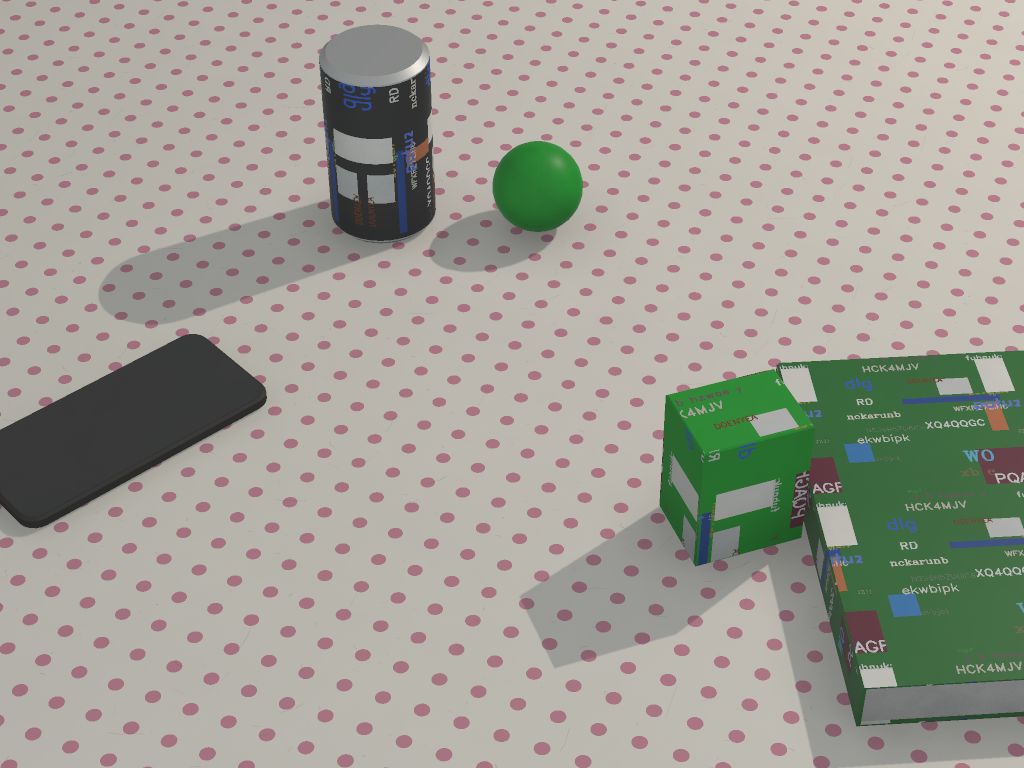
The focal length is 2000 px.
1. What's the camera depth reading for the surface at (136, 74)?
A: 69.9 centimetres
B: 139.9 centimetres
B
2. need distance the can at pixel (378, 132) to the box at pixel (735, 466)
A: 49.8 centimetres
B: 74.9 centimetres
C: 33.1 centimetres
C
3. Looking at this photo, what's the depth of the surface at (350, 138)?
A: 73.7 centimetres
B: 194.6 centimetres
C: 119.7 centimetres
C
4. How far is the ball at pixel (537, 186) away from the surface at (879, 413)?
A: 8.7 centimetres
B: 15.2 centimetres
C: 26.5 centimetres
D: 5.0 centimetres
C
